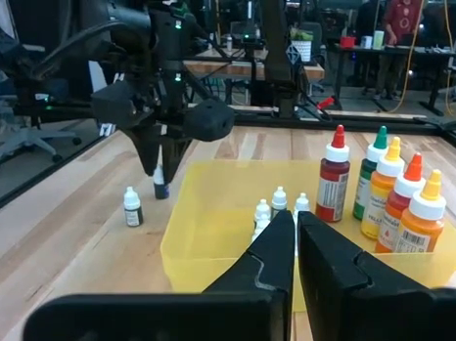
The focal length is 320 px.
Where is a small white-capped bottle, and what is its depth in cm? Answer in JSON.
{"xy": [133, 215], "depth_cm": 37.1}
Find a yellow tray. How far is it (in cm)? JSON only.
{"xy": [205, 242], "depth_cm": 35.6}
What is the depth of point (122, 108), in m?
0.33
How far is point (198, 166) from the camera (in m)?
0.39
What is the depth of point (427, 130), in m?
0.75
